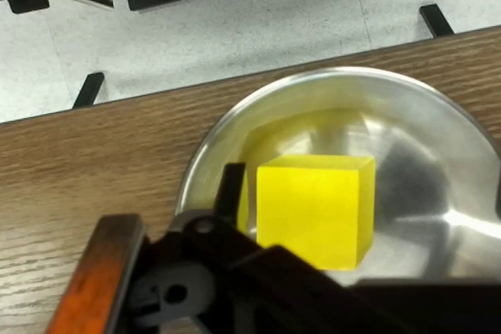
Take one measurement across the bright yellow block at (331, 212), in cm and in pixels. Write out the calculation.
Physical size ~ 4.9 cm
Opposite edges: (257, 212), (373, 212)
Size in pixels = 373 - 257 = 116 px
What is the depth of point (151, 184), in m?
0.211
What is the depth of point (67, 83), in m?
0.932
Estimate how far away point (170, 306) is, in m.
0.114
